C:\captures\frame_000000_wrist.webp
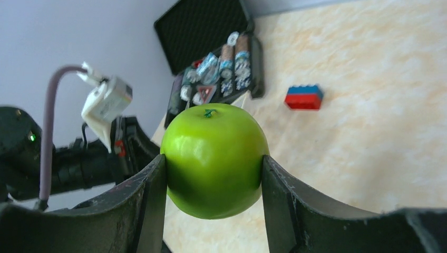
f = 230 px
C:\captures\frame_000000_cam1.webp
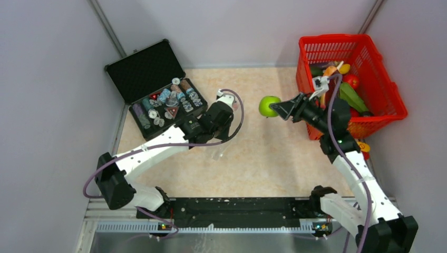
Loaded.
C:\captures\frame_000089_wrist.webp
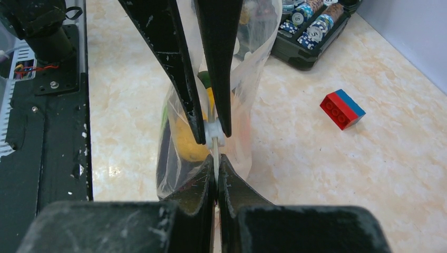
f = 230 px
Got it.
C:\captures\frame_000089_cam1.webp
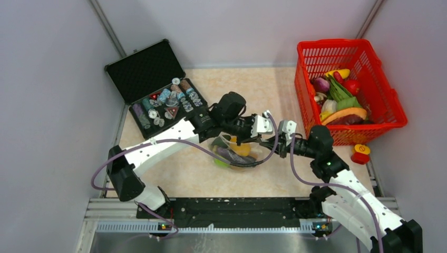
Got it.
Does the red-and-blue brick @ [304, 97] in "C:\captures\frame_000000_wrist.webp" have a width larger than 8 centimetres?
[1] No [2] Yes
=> 1
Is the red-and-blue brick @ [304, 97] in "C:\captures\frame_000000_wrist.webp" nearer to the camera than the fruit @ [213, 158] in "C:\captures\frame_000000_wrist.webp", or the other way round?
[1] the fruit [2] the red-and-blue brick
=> 1
